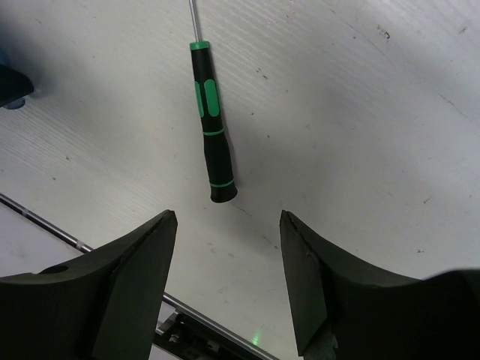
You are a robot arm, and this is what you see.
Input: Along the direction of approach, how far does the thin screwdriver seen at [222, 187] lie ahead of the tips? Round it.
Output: Roughly 4 cm.
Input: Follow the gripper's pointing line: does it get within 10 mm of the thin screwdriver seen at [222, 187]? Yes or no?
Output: No
